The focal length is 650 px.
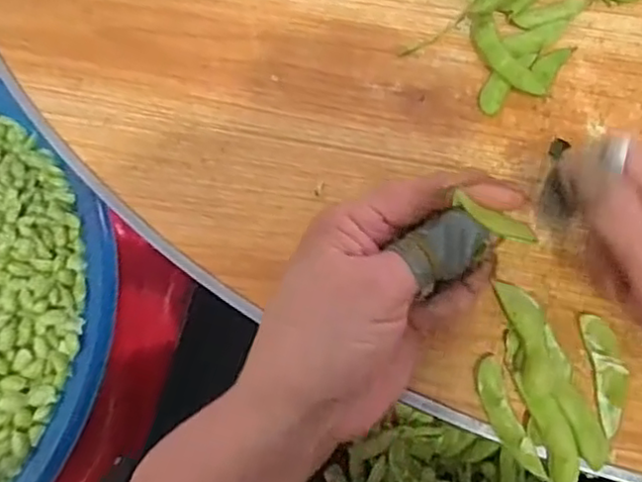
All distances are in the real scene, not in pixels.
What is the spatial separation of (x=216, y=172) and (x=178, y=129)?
3.3 cm

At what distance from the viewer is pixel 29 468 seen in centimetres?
44.1

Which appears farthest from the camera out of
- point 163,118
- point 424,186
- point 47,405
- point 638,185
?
point 47,405

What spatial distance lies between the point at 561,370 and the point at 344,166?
0.472ft

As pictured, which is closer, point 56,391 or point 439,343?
point 439,343

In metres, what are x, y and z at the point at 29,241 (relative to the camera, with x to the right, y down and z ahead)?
(-0.194, -0.002, 0.468)

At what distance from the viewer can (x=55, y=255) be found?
47.7 cm

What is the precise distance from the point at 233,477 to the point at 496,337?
0.129 metres

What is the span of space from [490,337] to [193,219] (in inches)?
6.22

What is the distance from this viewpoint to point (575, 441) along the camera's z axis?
0.935 ft

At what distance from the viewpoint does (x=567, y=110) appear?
1.094 ft

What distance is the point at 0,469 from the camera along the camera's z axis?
0.445 meters

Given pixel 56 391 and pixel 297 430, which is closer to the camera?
pixel 297 430

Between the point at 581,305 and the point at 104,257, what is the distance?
1.049 feet

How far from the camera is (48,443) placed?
0.447 meters

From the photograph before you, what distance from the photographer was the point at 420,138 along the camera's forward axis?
13.35 inches

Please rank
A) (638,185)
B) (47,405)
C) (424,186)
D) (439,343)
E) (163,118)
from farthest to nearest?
(47,405) → (163,118) → (439,343) → (424,186) → (638,185)

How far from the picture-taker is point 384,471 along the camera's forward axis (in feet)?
1.732

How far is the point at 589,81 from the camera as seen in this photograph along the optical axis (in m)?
0.336

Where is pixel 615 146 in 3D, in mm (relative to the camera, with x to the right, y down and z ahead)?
(120, -38, 250)

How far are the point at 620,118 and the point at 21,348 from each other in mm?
397

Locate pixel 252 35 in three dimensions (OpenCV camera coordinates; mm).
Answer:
(-38, -118, 365)

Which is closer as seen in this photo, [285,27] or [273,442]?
[273,442]
